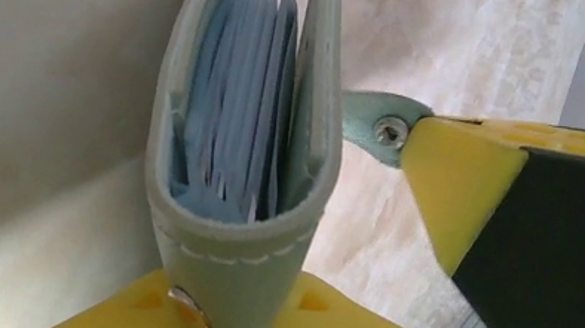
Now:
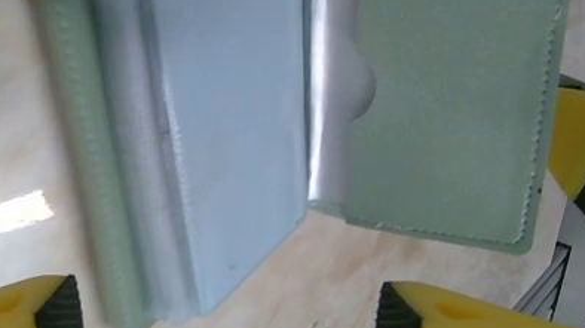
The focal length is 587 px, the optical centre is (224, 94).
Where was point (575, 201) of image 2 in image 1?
moved
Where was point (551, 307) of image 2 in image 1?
hidden
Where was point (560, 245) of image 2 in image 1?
hidden
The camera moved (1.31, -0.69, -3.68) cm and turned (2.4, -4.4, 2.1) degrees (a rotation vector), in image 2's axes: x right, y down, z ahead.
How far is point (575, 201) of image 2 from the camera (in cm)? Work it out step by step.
In image 1: it moved, so can't triangulate
Estimated depth: about 18.5 cm
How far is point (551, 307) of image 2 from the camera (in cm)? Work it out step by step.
In image 1: hidden, so can't triangulate
Estimated depth: about 63.6 cm
